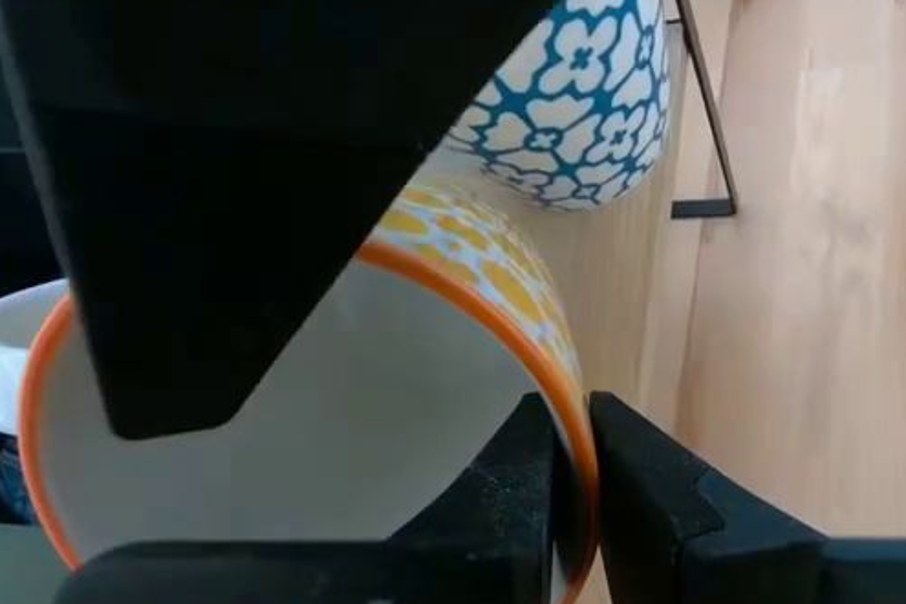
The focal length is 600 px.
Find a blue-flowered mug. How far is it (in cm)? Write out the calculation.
Pixel: (557, 132)
Opposite edges: (517, 189), (661, 12)
Apparent span = sqrt((661 - 517)^2 + (189 - 12)^2) = 228 px
Actual span: about 6.3 cm
Depth = focal length * actual span / apparent span = 600 * 6.3 / 228 = 16.6 cm
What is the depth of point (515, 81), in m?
0.14
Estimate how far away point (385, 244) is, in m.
0.08
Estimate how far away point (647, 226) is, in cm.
20.1
